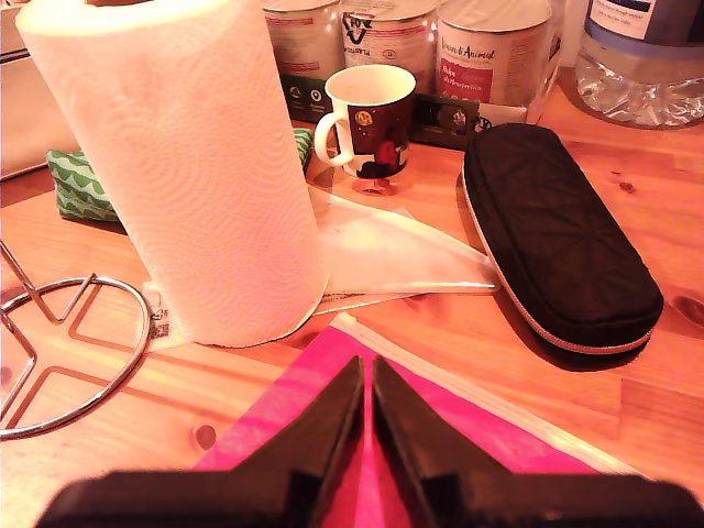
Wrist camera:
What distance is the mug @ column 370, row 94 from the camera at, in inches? 19.2 in
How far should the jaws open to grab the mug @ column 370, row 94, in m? 0.081 m
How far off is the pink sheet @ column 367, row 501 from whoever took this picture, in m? 0.270 m
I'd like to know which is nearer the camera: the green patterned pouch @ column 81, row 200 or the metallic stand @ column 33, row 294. the metallic stand
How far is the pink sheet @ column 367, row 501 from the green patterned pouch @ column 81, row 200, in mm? 352 mm
